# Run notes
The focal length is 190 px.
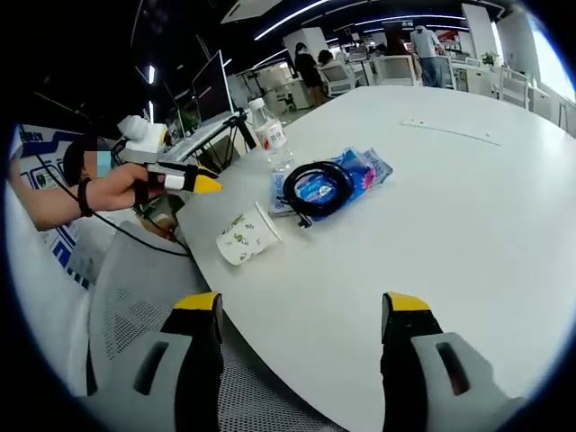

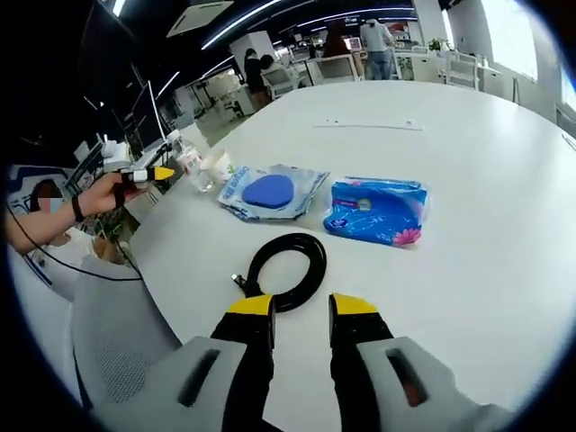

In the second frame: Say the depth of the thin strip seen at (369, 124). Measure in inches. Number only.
16.3

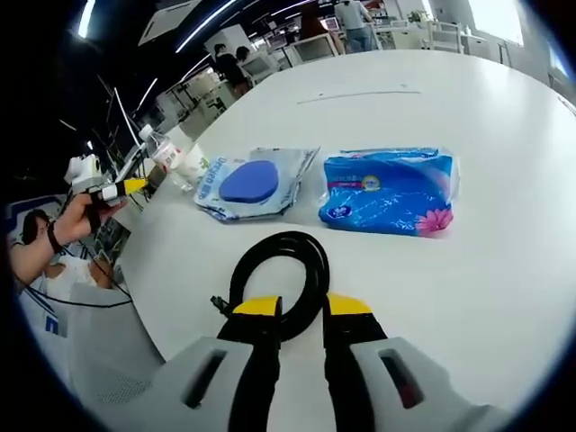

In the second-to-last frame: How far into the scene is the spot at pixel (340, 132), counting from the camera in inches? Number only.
16.9

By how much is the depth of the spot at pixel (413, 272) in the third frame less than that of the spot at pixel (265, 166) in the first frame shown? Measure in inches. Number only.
14.5

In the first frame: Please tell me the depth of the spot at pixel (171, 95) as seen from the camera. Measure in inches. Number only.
41.2

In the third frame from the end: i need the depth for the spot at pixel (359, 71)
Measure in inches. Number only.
109.9

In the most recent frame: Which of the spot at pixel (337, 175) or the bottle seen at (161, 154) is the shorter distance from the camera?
spot at pixel (337, 175)

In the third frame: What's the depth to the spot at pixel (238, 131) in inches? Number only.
18.1

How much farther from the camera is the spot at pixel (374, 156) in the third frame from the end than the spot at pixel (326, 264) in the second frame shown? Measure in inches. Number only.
4.0

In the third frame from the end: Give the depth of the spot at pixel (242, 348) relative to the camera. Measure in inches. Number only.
7.0

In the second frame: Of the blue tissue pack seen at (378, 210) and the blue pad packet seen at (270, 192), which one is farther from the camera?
blue pad packet

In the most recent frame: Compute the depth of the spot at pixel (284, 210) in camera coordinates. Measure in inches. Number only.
7.9

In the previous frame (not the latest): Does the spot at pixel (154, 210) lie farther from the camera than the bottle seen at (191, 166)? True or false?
True

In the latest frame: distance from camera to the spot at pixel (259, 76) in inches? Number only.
92.3

